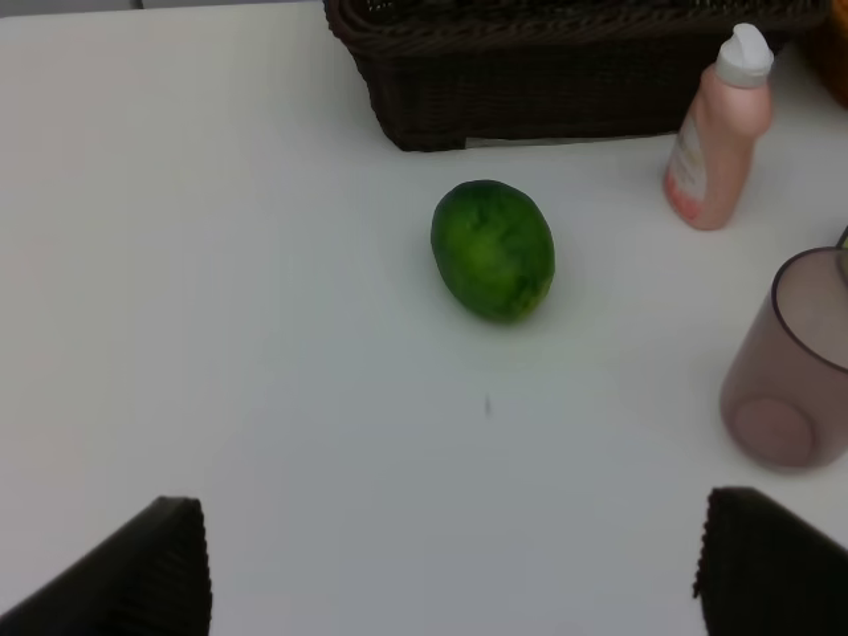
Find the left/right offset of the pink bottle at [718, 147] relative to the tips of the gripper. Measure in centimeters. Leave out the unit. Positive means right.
16
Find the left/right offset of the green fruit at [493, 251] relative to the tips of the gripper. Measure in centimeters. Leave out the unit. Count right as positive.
3
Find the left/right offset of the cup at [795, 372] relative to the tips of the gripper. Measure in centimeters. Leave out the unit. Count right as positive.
15
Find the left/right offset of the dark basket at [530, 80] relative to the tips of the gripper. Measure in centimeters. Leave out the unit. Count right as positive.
6
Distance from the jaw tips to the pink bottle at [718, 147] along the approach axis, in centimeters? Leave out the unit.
34
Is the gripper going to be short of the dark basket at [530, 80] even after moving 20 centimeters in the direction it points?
Yes
